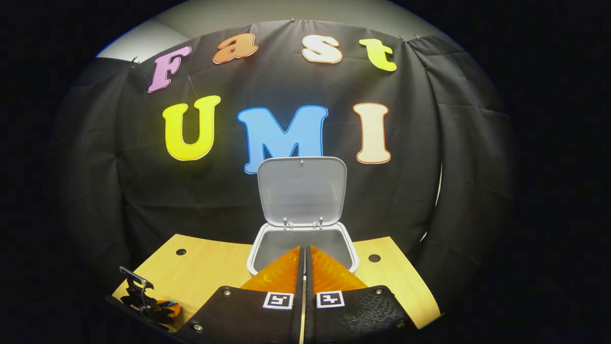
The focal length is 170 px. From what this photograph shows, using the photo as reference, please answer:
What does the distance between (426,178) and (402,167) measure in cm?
18.3

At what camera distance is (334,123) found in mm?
610

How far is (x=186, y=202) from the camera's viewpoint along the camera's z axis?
61.8cm

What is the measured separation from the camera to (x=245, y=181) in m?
0.628

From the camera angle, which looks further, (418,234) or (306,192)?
(418,234)

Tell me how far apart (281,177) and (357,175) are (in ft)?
1.368

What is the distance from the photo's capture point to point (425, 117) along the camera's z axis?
2.031 feet

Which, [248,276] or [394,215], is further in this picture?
[394,215]

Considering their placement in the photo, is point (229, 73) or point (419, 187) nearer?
point (229, 73)

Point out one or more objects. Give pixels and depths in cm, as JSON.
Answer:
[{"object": "bin", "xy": [258, 247], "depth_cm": 29.0}]

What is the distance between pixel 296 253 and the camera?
0.127 metres

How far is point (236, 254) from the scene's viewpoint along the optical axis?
1.828 feet

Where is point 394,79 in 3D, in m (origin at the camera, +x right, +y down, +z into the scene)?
(0.436, -0.525, 0.583)

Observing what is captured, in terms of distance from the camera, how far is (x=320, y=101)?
58.7 centimetres

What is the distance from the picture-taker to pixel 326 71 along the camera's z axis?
559 mm

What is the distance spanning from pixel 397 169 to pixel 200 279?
3.206ft

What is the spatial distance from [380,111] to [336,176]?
0.485 metres

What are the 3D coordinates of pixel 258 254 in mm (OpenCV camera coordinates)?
(-95, 188, 277)
